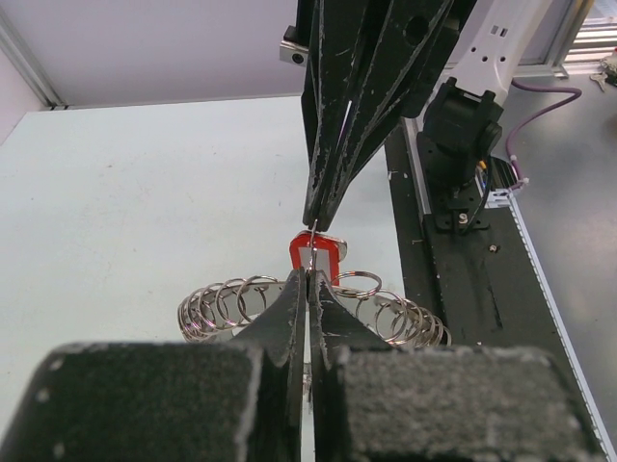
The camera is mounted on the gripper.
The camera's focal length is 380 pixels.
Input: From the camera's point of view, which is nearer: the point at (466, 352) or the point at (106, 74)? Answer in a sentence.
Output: The closer one is the point at (466, 352).
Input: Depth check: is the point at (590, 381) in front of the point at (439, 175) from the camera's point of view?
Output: yes
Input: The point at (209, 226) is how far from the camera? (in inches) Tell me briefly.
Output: 21.4 inches or so.
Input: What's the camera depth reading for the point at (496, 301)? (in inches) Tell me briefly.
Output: 17.2 inches or so.
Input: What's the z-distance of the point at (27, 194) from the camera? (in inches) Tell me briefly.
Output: Around 24.0 inches.
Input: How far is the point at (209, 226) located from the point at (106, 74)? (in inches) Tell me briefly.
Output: Approximately 18.9 inches.
